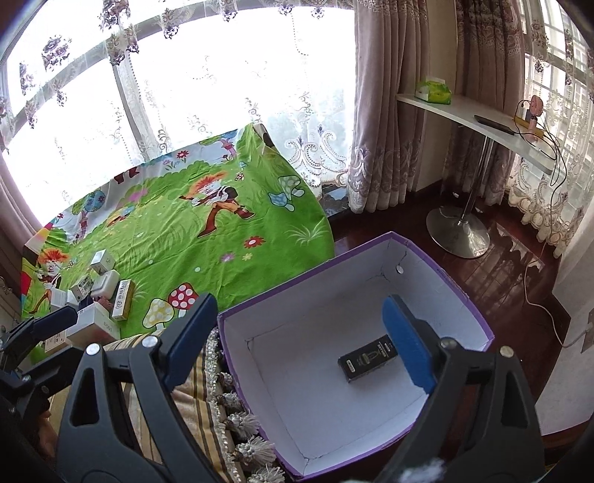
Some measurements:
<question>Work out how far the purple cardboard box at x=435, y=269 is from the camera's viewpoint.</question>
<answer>29.2 centimeters</answer>
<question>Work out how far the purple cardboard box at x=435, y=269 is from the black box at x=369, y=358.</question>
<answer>16.0 centimeters</answer>
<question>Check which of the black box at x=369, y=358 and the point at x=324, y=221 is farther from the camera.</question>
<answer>the point at x=324, y=221</answer>
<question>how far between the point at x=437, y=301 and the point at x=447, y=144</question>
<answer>129.5 centimeters</answer>
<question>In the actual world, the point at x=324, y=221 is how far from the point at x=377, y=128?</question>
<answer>66.7 centimeters</answer>
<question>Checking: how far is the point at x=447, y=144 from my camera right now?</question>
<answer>115.5 centimeters</answer>
